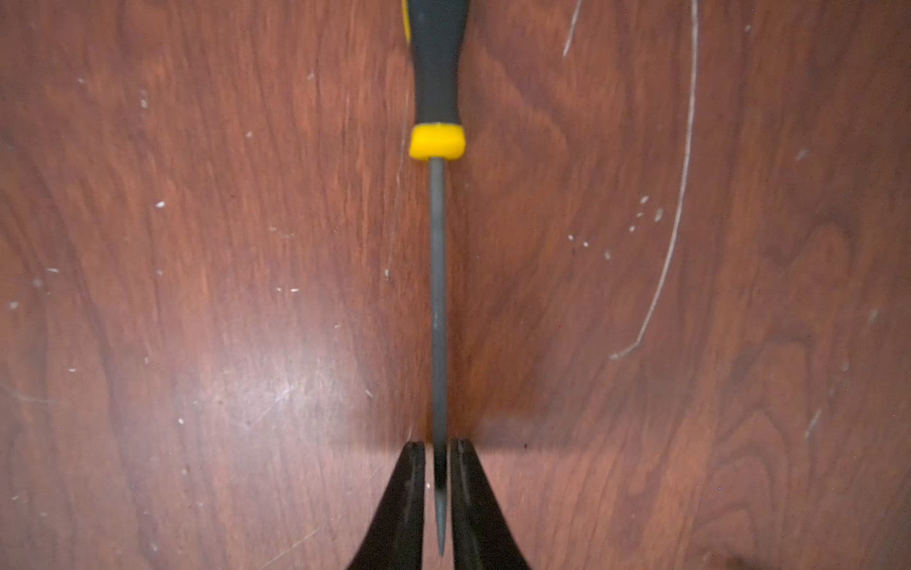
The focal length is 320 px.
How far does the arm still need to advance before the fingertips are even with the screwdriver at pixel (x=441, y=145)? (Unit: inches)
roughly 0.6 in

